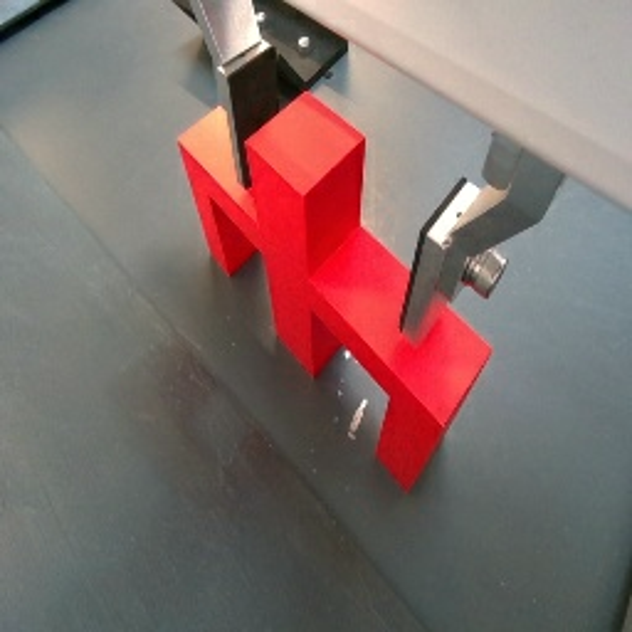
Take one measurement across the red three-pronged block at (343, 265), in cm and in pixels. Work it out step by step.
Physical span ≈ 15.3 cm
Edges: (217, 110), (458, 406)
Span in the image = √((458 − 217)² + (406 − 110)²) = 382 px
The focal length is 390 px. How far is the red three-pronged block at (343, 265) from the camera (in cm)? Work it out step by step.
Depth = focal length × physical span / span in the image = 390 × 15.3 / 382 = 15.6 cm
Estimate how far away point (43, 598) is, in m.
0.097
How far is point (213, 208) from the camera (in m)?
0.199
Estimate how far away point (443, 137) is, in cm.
27.9
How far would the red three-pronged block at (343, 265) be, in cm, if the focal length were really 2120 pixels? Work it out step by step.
Depth = focal length × physical span / span in the image = 2120 × 15.3 / 382 = 84.9 cm
